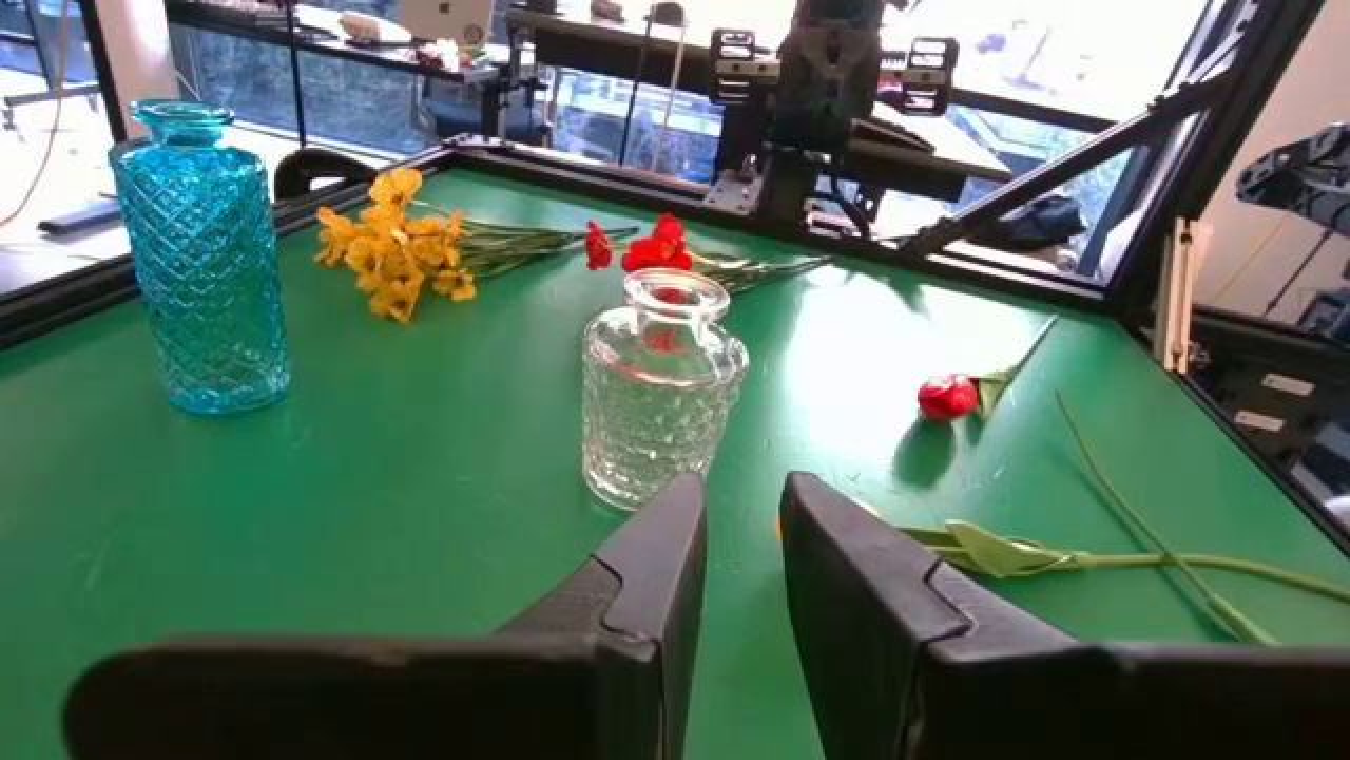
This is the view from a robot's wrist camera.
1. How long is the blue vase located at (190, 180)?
around 14.0 cm
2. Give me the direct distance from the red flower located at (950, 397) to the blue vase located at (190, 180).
around 41.7 cm
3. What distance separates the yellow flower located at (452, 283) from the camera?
around 49.2 cm
